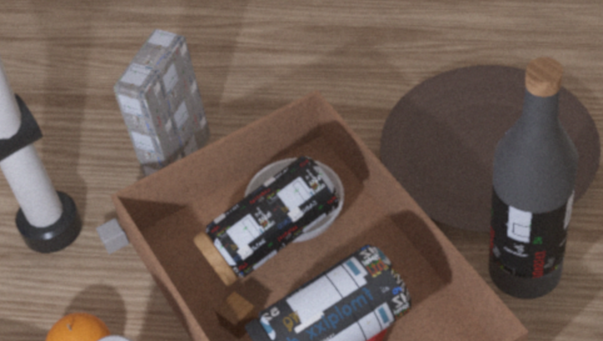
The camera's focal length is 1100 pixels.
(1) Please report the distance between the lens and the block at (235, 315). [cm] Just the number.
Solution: 111.2
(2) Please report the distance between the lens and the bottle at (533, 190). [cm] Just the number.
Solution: 98.3
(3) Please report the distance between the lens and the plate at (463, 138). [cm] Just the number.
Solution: 126.2
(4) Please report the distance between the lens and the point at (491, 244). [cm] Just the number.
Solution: 110.5
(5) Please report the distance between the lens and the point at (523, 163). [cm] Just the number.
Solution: 97.3
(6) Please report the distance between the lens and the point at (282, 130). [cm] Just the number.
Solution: 124.4
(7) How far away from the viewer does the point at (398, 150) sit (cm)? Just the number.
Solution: 125.1
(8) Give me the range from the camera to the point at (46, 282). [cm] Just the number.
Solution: 120.1
